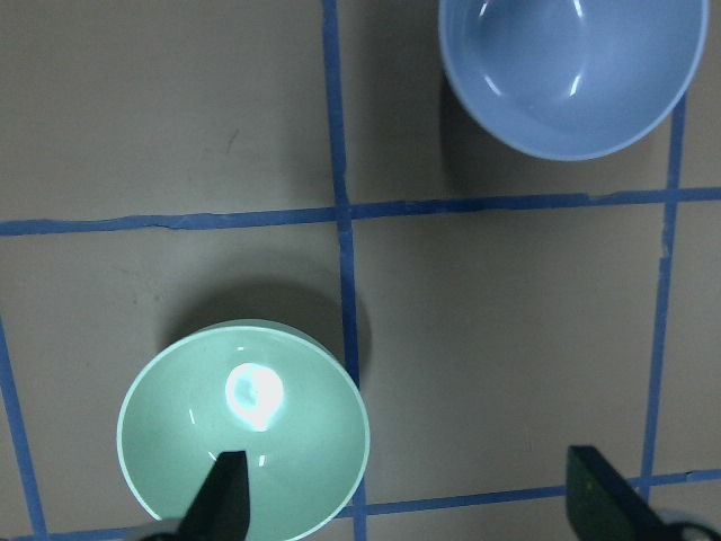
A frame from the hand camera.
Tell me how far into the scene point (445, 476) sits, measured from the camera. I need it in centimeters.
Answer:
41.5 cm
At what distance from the camera does point (585, 58) appear? I need it in centimeters.
Answer:
33.4 cm
Can you estimate how far point (261, 467) is from point (242, 495)? I need it in centimeters.
Answer:
25.1 cm
If I'm looking through this camera, how far away is point (245, 267)? I need it in centimeters.
Answer:
36.1 cm
How far away does point (242, 495) sit from the point where this was shot? I need it in centimeters.
Answer:
14.0 cm
Work out how far point (261, 467) is from the camera's viewpoint. I need it in centimeters.
Answer:
37.5 cm
If I'm looking through this camera, how far away is point (417, 250)? I need it in centimeters.
Answer:
37.0 cm
